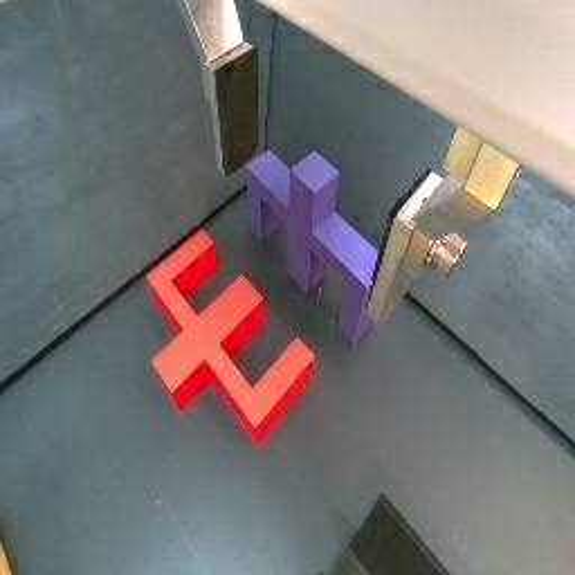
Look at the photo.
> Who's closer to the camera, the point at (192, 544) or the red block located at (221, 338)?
The point at (192, 544)
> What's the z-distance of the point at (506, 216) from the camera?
~12.3 inches
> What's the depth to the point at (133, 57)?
~14.0 inches
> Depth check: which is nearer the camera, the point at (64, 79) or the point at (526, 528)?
The point at (526, 528)
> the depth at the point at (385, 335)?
~13.4 inches
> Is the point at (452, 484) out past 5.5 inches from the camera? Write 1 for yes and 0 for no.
1
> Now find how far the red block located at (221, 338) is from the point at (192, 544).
~4.7 inches
